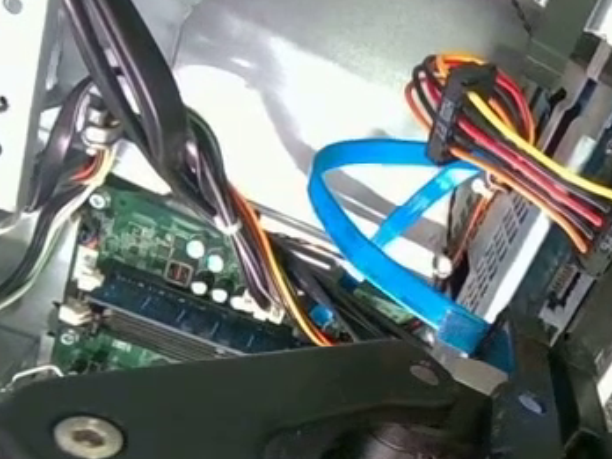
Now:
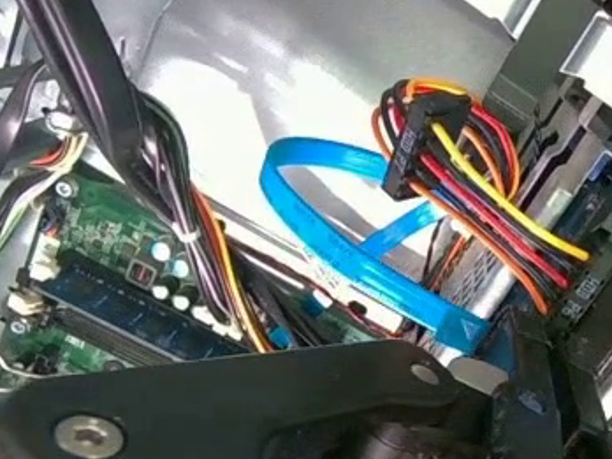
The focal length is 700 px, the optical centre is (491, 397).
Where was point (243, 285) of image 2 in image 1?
[284, 269]
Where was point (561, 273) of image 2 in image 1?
[596, 212]
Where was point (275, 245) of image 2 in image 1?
[303, 231]
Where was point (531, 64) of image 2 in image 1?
[558, 26]
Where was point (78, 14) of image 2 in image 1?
[133, 32]
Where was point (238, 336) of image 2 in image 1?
[278, 320]
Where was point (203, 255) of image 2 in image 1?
[245, 245]
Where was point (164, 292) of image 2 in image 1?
[203, 288]
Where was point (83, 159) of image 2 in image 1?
[113, 171]
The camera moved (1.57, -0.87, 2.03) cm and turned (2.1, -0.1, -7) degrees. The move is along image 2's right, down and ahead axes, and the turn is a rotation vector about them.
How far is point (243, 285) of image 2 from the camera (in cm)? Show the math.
Match in image 1: (284, 269)
Lens distortion: small
Corrected for the turn = (284, 269) rotated by (-2.1, 0.1, 7) degrees = (302, 271)
Shift in x = 302 - 243 = 59 px
Pixels from centre = 302 - 491 = -189 px
Depth = (focal length × move right - pixels from centre × move ahead) / shift = (700 × 1.57 - (-189) × 2.03) / 59 = (1099 - (-383.67)) / 59 = 1482.67 / 59 = 25.1 cm
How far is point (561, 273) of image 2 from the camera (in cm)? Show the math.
Match in image 1: (596, 212)
Lens distortion: small
Corrected for the turn = (596, 212) rotated by (-2.1, 0.1, 7) degrees = (616, 253)
Shift in x = 616 - 561 = 55 px
Pixels from centre = 616 - 491 = 125 px
Depth = (focal length × move right - pixels from centre × move ahead) / shift = (700 × 1.57 - 125 × 2.03) / 55 = (1099 - 253.75) / 55 = 845.25 / 55 = 15.4 cm
